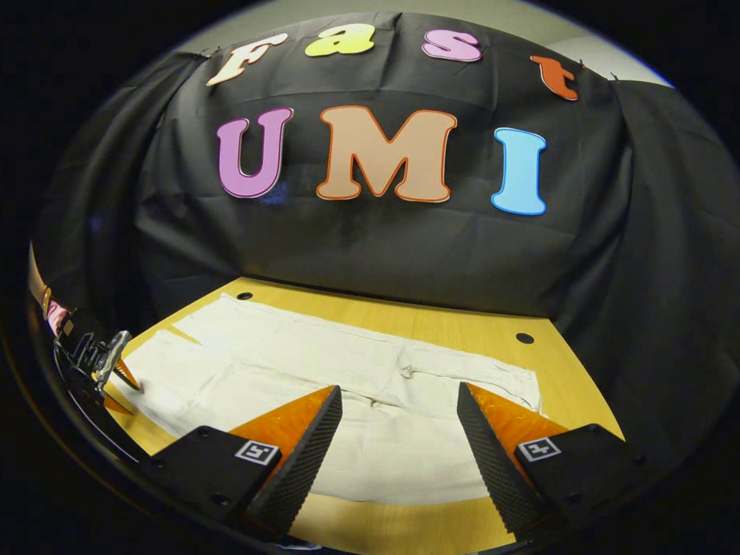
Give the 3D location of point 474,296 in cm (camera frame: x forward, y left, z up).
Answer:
(60.5, -27.4, -5.6)

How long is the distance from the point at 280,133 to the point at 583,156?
0.817 metres

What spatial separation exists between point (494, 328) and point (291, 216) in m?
0.618

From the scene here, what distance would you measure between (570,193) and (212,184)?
1.014 m

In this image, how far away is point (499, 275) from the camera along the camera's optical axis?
567mm

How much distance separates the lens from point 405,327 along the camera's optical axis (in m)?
0.556

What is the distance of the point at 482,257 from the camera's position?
563 millimetres

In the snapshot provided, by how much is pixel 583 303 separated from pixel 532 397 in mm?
425

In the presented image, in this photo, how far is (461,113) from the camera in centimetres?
45.2

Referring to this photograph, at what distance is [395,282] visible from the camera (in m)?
0.641

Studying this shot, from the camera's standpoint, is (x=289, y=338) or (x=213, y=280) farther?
(x=213, y=280)

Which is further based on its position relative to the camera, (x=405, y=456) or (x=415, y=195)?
(x=415, y=195)

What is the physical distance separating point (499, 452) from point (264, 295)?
72.7 cm

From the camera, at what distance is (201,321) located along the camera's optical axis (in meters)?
0.494

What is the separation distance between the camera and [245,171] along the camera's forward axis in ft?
1.814

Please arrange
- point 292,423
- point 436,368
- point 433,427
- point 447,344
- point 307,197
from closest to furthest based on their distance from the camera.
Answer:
point 292,423 → point 433,427 → point 436,368 → point 447,344 → point 307,197

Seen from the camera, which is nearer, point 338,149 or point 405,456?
point 405,456

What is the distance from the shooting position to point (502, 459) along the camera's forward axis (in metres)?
0.058

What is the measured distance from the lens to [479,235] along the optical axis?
54.7 cm

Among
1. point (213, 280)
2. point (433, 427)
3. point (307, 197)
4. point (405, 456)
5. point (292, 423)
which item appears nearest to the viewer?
point (292, 423)

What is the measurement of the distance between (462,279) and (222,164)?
0.770 m

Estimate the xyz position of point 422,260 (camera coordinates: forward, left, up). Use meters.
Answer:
(0.602, -0.131, 0.047)

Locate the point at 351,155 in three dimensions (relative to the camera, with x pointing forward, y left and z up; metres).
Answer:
(0.523, 0.053, 0.331)
